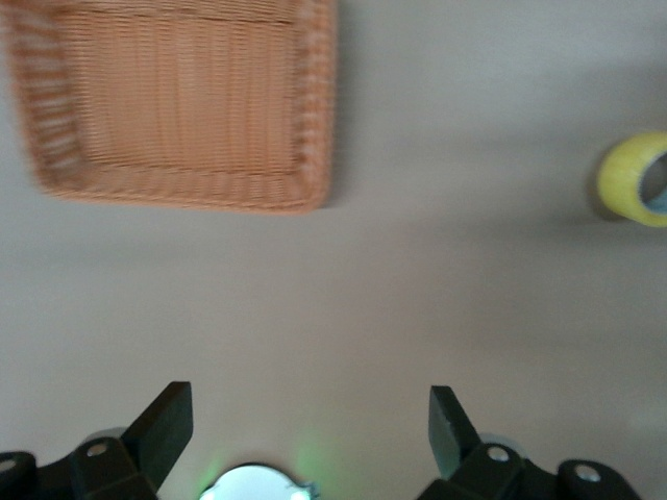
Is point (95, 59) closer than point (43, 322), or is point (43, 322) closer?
point (95, 59)

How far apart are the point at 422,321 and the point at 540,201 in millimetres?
228

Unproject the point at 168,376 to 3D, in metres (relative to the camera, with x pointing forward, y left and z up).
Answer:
(0.631, 0.265, -0.192)

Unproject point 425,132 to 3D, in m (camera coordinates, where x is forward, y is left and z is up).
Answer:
(0.498, -0.110, 0.150)

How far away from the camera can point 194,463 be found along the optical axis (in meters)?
0.693

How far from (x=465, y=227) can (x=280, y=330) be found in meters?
0.301

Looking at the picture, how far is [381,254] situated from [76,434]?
0.598m

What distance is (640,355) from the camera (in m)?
0.604

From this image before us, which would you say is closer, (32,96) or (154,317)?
(32,96)

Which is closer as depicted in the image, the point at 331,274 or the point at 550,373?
the point at 331,274

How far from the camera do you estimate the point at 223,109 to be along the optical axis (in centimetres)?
49.1

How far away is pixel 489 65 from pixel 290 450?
645 mm

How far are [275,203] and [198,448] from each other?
0.470m

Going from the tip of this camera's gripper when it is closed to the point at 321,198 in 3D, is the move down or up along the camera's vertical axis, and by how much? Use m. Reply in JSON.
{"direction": "up", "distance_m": 0.127}

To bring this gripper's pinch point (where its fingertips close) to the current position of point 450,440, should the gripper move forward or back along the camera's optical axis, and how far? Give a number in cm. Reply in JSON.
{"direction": "back", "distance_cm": 4.4}

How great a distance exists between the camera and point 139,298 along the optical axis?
1.917 ft

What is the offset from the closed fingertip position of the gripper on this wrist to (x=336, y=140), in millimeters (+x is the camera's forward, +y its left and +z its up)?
(338, -9, 204)

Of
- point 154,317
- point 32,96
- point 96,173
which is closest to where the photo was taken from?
point 32,96

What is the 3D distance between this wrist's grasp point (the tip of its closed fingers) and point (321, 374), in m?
0.476

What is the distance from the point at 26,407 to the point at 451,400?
2.566ft

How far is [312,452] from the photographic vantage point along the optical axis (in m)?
0.679

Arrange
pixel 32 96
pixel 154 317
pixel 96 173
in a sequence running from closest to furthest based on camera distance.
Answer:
pixel 32 96
pixel 96 173
pixel 154 317

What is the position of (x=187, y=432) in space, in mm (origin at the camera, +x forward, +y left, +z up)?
(149, 56, -66)

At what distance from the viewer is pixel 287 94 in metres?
0.483

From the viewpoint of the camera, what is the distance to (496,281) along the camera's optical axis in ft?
1.855

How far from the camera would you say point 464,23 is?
1.499ft

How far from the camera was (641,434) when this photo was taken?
655mm
